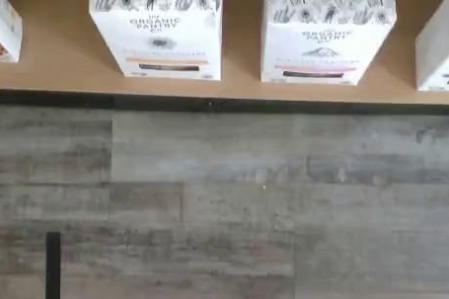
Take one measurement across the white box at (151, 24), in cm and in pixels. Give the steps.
Real size: about 12.2 cm
Endpoints: (96, 24), (221, 24)
Apparent size = 221 - 96 = 125 px
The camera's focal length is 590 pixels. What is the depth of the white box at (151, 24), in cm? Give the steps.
Distance from the camera = focal length * real size / apparent size = 590 * 12.2 / 125 = 57.6 cm
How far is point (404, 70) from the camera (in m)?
0.744
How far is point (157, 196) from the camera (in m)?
0.796
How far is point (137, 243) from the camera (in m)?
0.789
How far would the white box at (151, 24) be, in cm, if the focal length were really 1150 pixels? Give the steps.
Distance from the camera = focal length * real size / apparent size = 1150 * 12.2 / 125 = 112.2 cm
